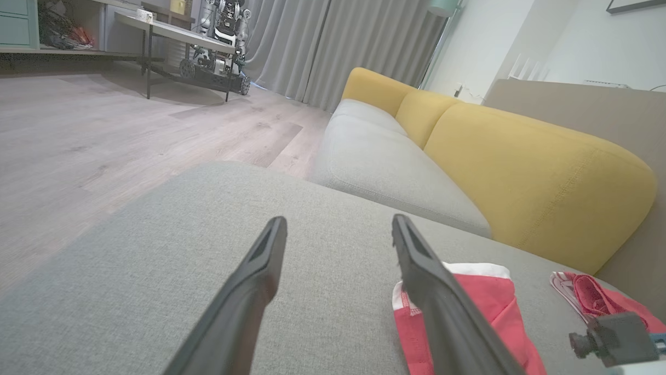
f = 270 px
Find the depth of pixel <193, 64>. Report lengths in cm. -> 260.9 centimeters.
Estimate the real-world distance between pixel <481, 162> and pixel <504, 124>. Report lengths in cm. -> 17.0 centimeters.
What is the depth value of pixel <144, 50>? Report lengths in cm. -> 230.6 centimeters.
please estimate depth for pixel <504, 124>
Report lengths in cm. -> 104.2 centimeters.
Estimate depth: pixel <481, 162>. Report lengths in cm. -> 106.0 centimeters.
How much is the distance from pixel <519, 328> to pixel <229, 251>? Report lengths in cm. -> 32.2 centimeters.
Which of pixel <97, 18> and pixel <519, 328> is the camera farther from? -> Pixel <97, 18>.
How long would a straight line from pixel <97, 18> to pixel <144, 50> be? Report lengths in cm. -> 48.6 centimeters.
